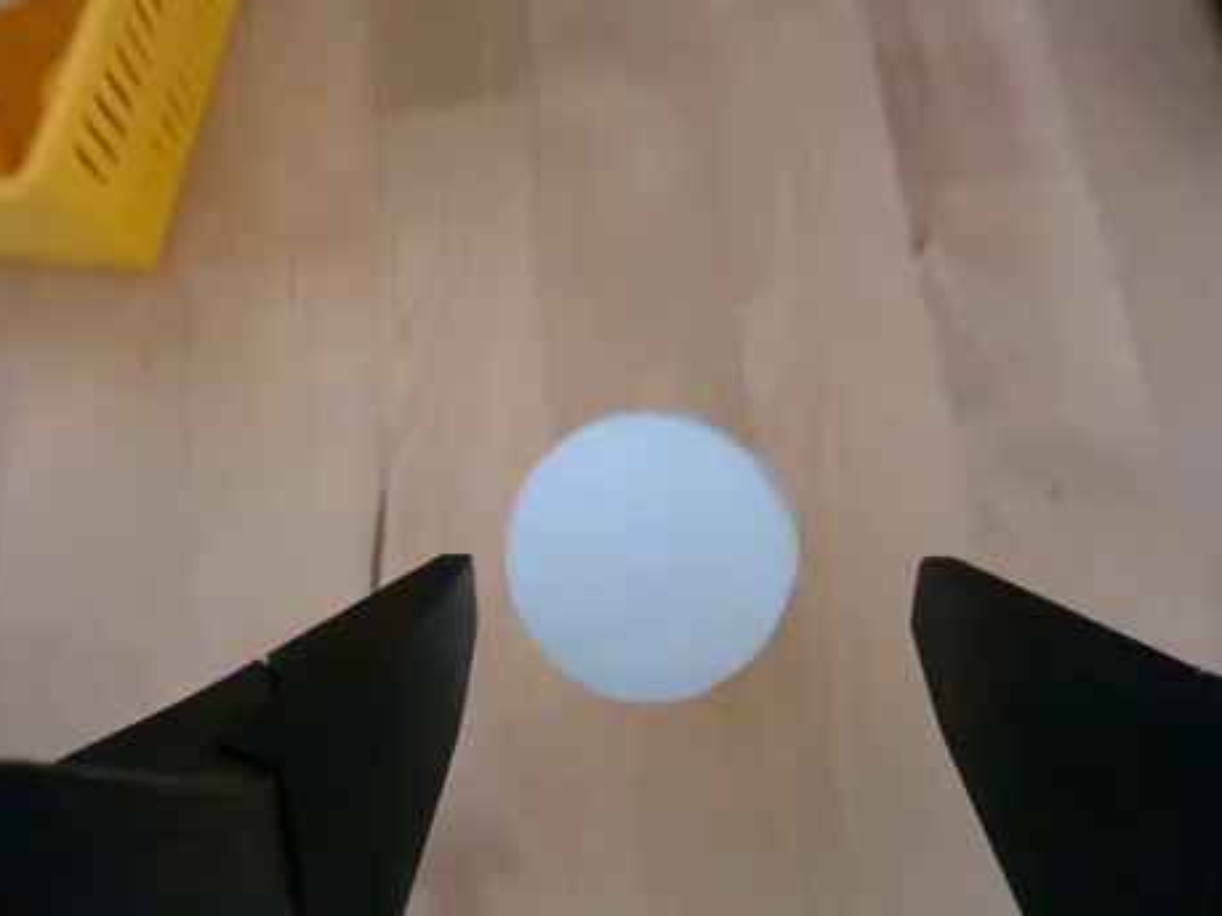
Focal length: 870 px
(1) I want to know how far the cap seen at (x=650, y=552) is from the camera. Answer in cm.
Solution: 12.8 cm.
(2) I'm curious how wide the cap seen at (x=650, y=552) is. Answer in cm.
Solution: 4.4 cm.
